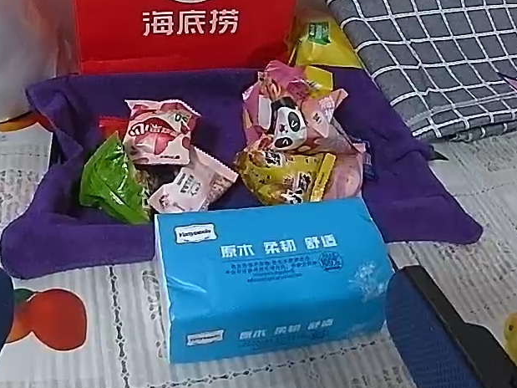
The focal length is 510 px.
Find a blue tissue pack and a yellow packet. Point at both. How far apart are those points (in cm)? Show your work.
Blue tissue pack: pixel (268, 278), depth ≈ 30.9 cm
Yellow packet: pixel (322, 44), depth ≈ 57.4 cm
Gap in the image plane ≈ 21.5 cm
Depth gap = 57.4 - 30.9 = 26.5 cm
Straight-line distance = √(gap in the image plane² + depth gap²) = √(21.5² + 26.5²) = 34.1 cm
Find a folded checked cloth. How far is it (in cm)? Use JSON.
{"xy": [452, 53], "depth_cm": 58.5}
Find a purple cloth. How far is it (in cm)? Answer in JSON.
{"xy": [59, 237], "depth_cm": 35.9}
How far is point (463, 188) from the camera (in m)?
0.465
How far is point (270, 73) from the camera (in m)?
0.489
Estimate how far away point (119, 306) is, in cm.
35.4
